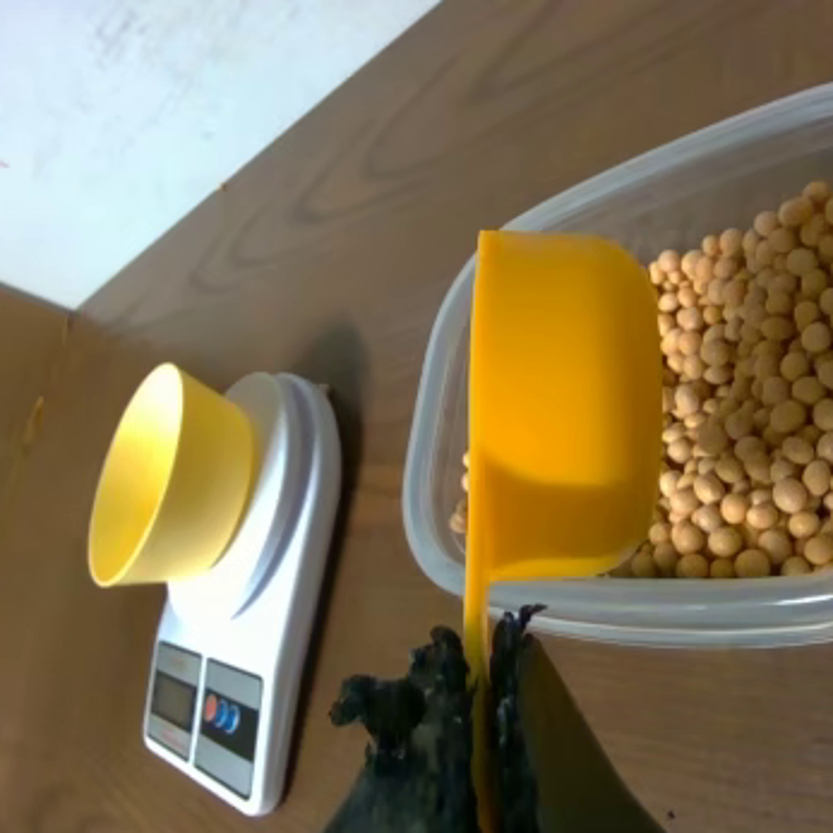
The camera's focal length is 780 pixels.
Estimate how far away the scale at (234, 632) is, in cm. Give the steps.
Real size ≈ 21.4 cm
Edge pixels: (205, 787), (283, 374)
Apparent size = √((283 − 205)² + (787 − 374)²) = 420 px
Distance from the camera = focal length × real size / apparent size = 780 × 21.4 / 420 = 39.7 cm
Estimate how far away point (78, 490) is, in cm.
80.9
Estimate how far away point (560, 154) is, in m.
0.35
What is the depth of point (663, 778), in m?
0.22
